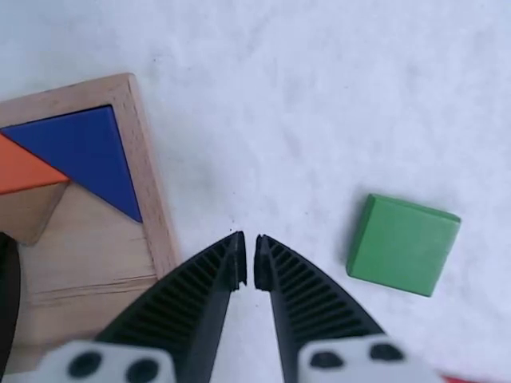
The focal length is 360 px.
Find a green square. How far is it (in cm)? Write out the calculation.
Position in the image: (404, 246)
Edge pixels: (390, 287), (413, 203)
Apparent size = √((413 − 390)² + (287 − 203)²) = 87 px
Actual size ≈ 3.6 cm
Distance from the camera = focal length × actual size / apparent size = 360 × 3.6 / 87 = 14.9 cm
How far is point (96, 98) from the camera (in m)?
0.137
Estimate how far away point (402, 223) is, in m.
0.143
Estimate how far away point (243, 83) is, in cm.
14.1
